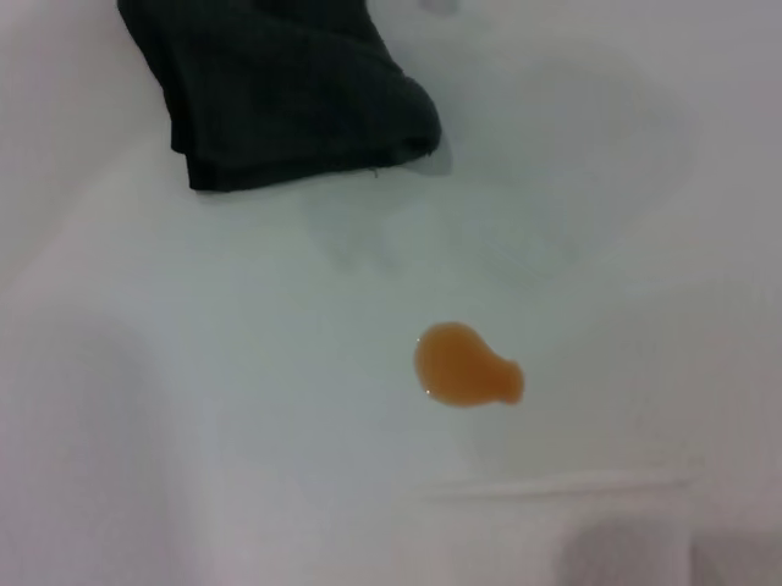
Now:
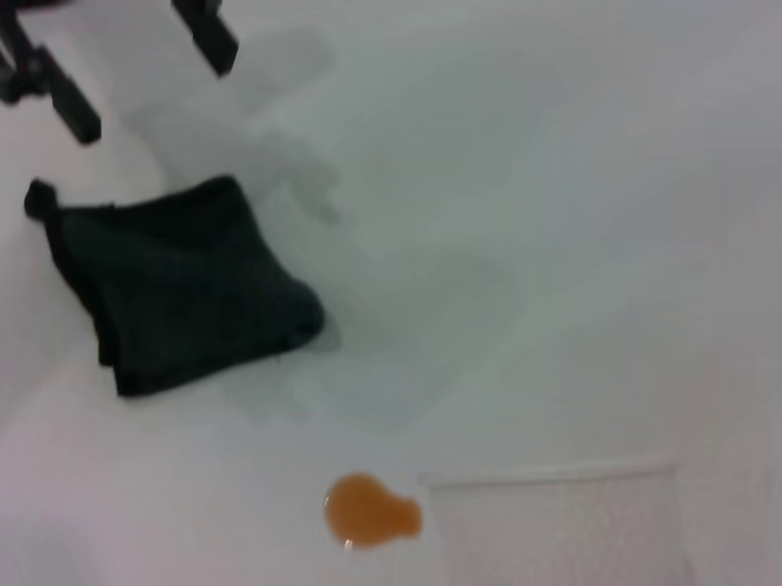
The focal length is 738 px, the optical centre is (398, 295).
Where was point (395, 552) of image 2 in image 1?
[489, 417]
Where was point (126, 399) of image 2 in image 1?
[199, 194]
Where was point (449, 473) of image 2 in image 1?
[560, 339]
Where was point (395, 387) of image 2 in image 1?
[509, 230]
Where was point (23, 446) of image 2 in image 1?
[82, 229]
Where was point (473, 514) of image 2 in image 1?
[582, 390]
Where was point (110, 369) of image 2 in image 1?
[182, 156]
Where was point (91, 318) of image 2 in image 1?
[161, 89]
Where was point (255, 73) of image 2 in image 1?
out of view
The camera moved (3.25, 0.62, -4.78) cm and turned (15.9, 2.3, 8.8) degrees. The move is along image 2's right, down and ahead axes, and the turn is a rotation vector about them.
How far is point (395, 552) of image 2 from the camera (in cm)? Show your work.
In image 1: (489, 417)
Lens distortion: small
Corrected for the turn = (489, 417) rotated by (-15.9, -2.3, -8.8) degrees = (501, 626)
Disparity in x = 501 − 395 = 106 px
Pixels from centre = 501 − 398 = 103 px
Depth = (focal length × move right − pixels from centre × move ahead) ÷ disparity = (738 × 3.25 − 103 × (-4.78)) ÷ 106 = (2398.5 − (-492.34)) ÷ 106 = 2890.84 ÷ 106 = 27.3 cm
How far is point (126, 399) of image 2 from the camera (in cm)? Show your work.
In image 1: (199, 194)
Lens distortion: small
Corrected for the turn = (199, 194) rotated by (-15.9, -2.3, -8.8) degrees = (168, 434)
Disparity in x = 168 − 126 = 42 px
Pixels from centre = 168 − 398 = -230 px
Depth = (focal length × move right − pixels from centre × move ahead) ÷ disparity = (738 × 3.25 − (-230) × (-4.78)) ÷ 42 = (2398.5 − 1099.4) ÷ 42 = 1299.1 ÷ 42 = 30.9 cm
